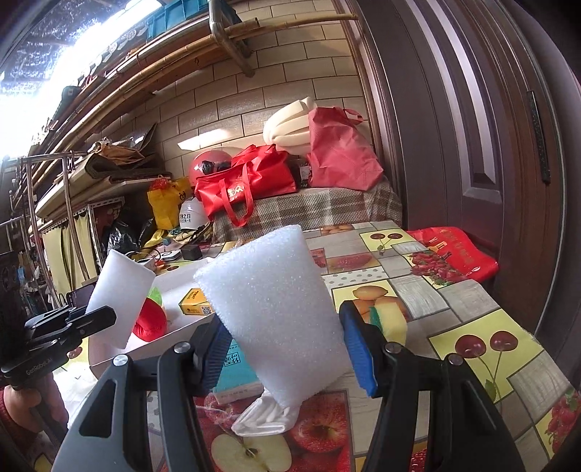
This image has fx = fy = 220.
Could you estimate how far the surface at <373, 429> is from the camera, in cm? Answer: 12.4 centimeters.
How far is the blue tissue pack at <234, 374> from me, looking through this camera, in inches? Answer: 7.2 inches.
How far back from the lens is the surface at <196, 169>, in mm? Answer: 947 millimeters.
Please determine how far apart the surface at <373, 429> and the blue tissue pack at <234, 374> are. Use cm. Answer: 13.5 centimeters.
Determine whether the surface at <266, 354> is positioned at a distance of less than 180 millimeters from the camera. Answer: Yes.
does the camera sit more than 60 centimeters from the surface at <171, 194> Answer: Yes.
